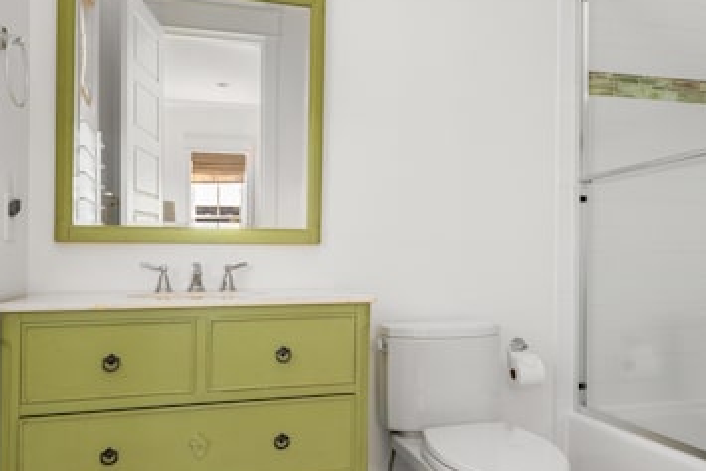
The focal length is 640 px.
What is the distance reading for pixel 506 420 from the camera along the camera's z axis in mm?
2361

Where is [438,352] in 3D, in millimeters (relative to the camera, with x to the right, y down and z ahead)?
(275, 378, 2050)

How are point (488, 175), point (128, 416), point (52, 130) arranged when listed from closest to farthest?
point (128, 416), point (52, 130), point (488, 175)

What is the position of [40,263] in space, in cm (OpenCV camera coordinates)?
(-94, 9, 196)

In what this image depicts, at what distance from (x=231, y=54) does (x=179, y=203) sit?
0.51 meters

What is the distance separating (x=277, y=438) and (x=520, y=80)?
1582mm

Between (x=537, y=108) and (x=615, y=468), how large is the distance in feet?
4.34

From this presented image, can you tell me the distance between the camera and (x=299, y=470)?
5.45 ft

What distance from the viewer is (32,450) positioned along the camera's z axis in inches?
58.5

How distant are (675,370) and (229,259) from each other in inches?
64.8

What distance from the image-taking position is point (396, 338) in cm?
206

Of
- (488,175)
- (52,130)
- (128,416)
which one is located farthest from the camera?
(488,175)

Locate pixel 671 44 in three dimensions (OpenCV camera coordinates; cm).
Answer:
(120, -72, 241)

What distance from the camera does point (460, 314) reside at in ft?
7.61

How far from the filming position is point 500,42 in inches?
94.6

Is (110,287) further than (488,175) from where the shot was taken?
No

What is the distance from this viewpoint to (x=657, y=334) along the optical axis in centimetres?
237

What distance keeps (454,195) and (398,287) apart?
393 mm

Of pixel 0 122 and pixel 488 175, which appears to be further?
pixel 488 175

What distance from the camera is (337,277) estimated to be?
2192mm

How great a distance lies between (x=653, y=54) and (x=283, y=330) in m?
1.78

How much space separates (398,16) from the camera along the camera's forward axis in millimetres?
2285

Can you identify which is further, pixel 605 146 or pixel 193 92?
pixel 605 146
